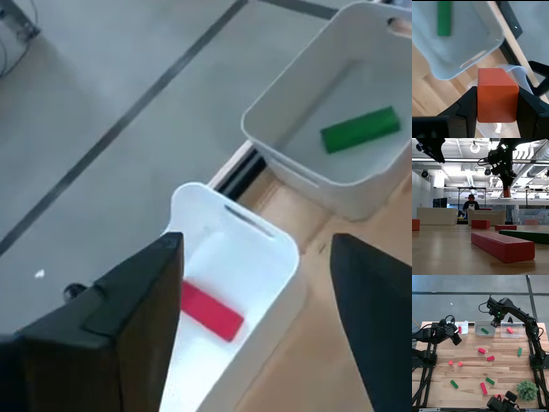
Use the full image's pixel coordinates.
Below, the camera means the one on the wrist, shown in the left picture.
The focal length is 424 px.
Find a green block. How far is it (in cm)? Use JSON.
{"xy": [360, 128], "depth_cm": 42.7}
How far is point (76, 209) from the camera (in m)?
1.792
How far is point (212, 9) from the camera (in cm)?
222.2
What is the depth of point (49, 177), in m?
1.967
